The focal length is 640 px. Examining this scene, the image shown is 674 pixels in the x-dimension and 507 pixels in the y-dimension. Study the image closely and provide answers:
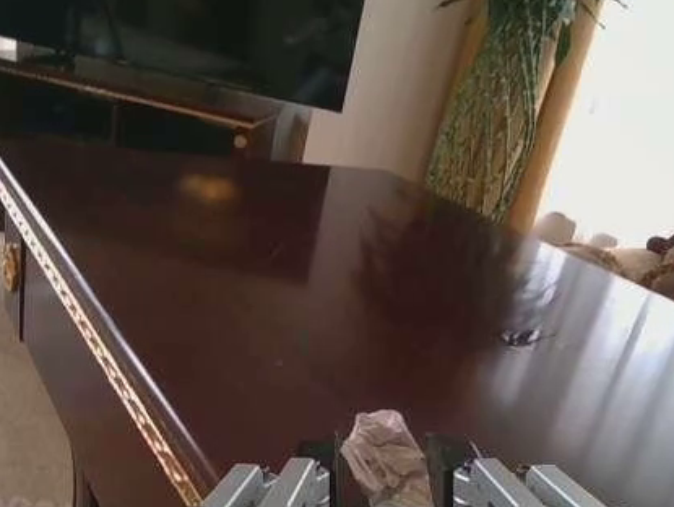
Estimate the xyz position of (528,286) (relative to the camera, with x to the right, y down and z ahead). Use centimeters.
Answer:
(14.8, 2.6, 48.5)

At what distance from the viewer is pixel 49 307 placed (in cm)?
44.8

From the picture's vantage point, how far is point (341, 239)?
50.8 centimetres

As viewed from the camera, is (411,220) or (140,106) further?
(140,106)

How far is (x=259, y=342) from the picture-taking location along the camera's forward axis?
12.56 inches

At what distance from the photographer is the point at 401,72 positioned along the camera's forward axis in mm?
2780

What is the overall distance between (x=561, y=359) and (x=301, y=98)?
2.109 meters

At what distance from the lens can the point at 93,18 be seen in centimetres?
228.5

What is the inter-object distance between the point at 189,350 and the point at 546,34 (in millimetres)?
1925

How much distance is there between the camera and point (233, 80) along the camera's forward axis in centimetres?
235.3

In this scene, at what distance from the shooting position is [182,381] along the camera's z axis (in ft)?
0.888

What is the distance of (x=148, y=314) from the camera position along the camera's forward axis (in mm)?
322

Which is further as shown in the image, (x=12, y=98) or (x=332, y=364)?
(x=12, y=98)

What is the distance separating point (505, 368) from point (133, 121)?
224.0 cm

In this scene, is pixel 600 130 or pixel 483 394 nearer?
pixel 483 394

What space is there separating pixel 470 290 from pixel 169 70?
6.972ft

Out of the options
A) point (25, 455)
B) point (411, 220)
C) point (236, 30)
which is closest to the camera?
point (411, 220)

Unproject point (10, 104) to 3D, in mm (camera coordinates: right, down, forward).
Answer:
(-1167, -529, 2349)

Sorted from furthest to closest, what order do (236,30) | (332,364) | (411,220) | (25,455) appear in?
(236,30)
(25,455)
(411,220)
(332,364)

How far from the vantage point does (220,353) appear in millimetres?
300

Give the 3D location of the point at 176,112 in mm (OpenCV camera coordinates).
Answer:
(-564, -492, 2307)

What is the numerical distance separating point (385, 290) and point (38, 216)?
232 millimetres

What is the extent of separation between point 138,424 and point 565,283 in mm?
361
